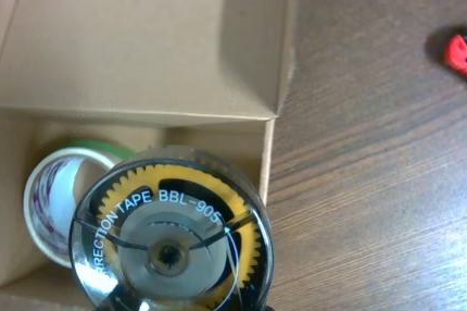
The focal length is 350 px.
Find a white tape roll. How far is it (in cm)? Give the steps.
Pixel: (49, 190)
Edges: (38, 247), (83, 148)
Size in the image = √((83 - 38)² + (247 - 148)²) = 109 px
Real size ≈ 8.4 cm
Depth = focal length · real size / size in the image = 350 · 8.4 / 109 = 27.0 cm
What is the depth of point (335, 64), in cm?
28.1
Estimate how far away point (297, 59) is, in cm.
28.6
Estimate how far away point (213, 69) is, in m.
0.21
